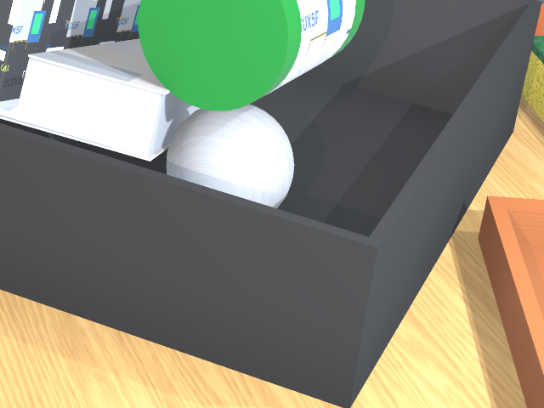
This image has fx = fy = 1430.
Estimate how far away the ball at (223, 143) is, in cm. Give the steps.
Physical span ≈ 5.3 cm
Endpoints: (176, 129), (293, 165)
Span in pixels = √((293 − 176)² + (165 − 129)²) = 122 px
Depth = focal length × physical span ÷ span in pixels = 1430 × 5.3 ÷ 122 = 62.1 cm
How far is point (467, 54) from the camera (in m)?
0.745
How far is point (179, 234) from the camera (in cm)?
54.3
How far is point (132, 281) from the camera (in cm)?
56.3
